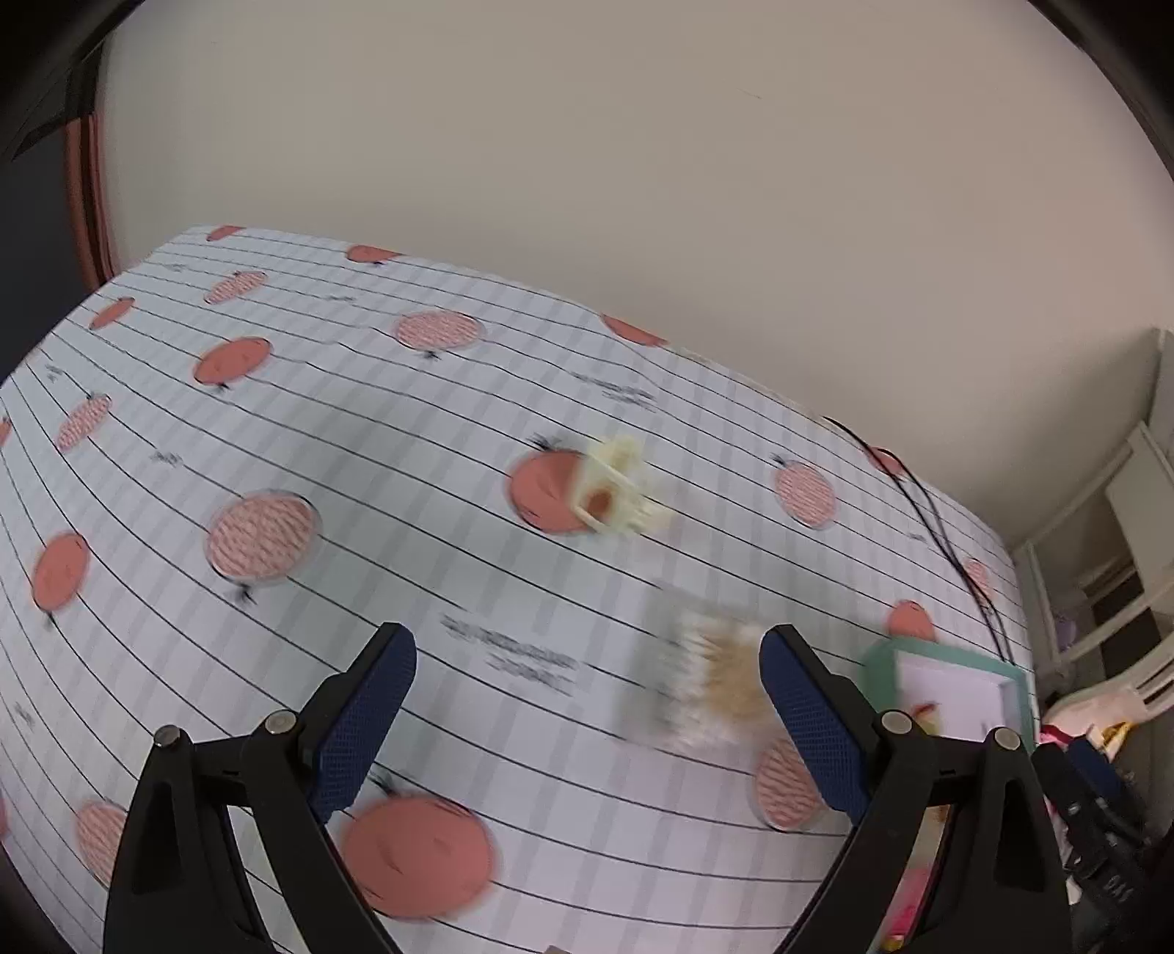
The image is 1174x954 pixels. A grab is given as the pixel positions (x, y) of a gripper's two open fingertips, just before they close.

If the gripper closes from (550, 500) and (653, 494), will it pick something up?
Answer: Yes

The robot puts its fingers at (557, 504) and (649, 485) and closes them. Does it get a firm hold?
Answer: Yes

